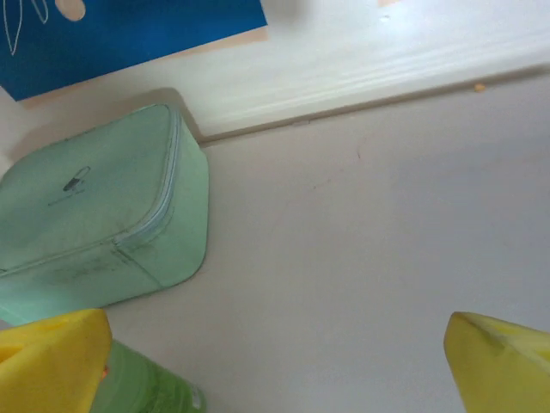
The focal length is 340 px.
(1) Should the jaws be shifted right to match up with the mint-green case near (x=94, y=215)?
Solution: nope
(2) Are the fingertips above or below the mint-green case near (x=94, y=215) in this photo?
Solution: below
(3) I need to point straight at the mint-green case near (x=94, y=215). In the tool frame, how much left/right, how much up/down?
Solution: 6.8 inches to the left and 3.1 inches down
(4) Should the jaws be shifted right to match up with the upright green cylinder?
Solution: nope
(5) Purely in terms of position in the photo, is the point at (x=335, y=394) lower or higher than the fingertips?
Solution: lower
